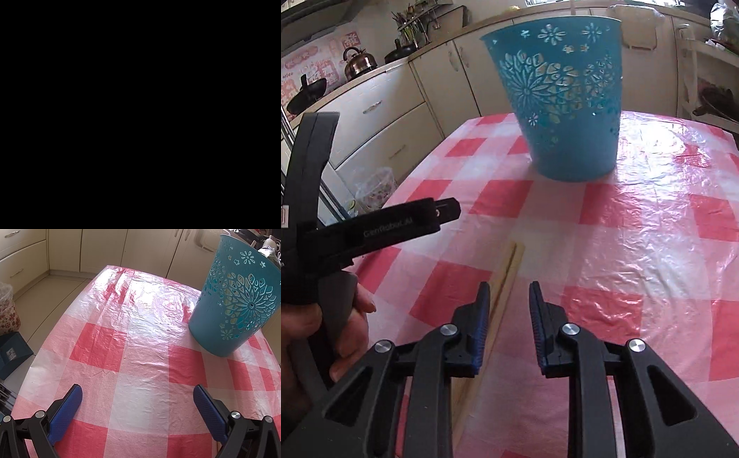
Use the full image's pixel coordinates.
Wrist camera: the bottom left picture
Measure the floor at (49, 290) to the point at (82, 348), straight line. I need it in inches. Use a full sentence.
The point at (82, 348) lies at a distance from the floor at (49, 290) of about 42.9 inches.

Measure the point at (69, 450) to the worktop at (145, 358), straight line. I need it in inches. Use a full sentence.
The worktop at (145, 358) lies at a distance from the point at (69, 450) of about 4.9 inches.

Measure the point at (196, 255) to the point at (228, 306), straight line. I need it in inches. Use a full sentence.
The point at (228, 306) lies at a distance from the point at (196, 255) of about 36.8 inches.

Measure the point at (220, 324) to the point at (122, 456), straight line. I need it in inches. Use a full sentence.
The point at (122, 456) lies at a distance from the point at (220, 324) of about 7.2 inches.

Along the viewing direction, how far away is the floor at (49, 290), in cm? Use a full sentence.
From the lens, the floor at (49, 290) is about 87.6 centimetres away.

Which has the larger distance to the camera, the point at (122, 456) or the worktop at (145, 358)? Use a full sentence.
Of the point at (122, 456) and the worktop at (145, 358), the one farther from the camera is the worktop at (145, 358).

